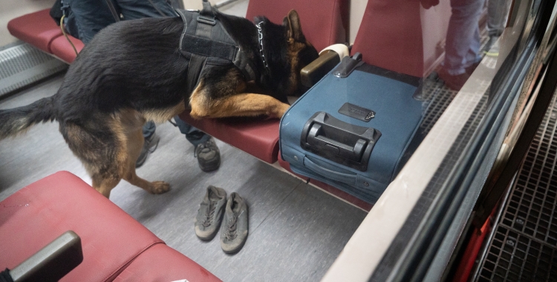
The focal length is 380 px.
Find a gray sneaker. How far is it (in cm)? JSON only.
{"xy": [234, 225], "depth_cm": 153.8}
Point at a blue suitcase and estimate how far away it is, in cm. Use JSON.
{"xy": [353, 128], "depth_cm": 110.2}
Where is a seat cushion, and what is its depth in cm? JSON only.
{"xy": [243, 133], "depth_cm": 142.2}
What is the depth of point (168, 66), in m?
1.40
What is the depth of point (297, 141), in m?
1.22
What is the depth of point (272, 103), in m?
1.45
